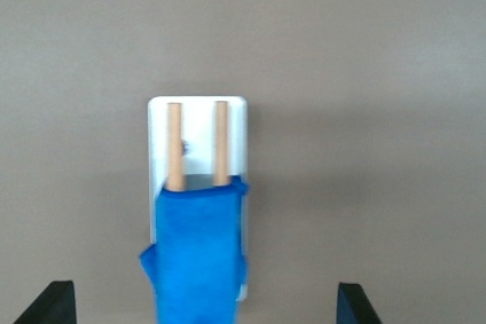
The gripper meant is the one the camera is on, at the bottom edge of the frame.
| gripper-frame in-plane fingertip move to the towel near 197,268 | Left by 2.2 cm / down by 7.0 cm |
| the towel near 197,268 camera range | 39.5 cm |
